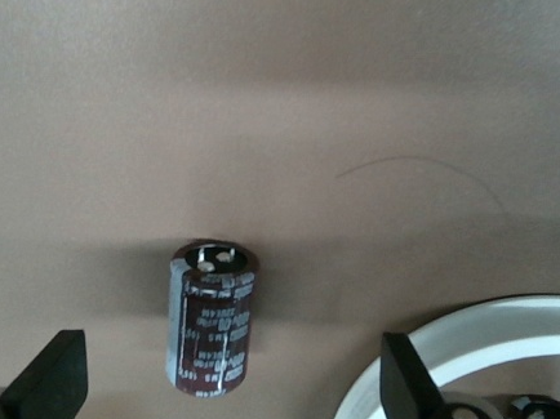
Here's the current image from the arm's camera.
width across the electrolytic capacitor: 2.8 centimetres
the electrolytic capacitor length estimate: 5.4 centimetres
the electrolytic capacitor camera range: 16.3 centimetres
